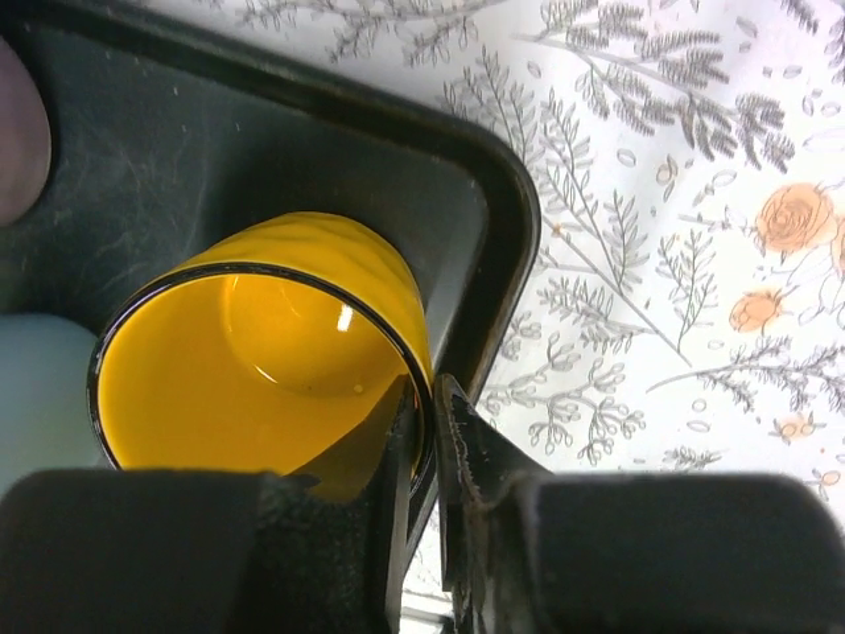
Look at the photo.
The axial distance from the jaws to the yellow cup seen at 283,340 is 3.5 centimetres.
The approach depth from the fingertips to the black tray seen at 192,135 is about 8.9 centimetres.
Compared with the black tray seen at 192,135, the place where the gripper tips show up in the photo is lower.
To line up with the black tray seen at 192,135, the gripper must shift left.
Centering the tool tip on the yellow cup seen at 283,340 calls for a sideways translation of 5.2 centimetres to the left.
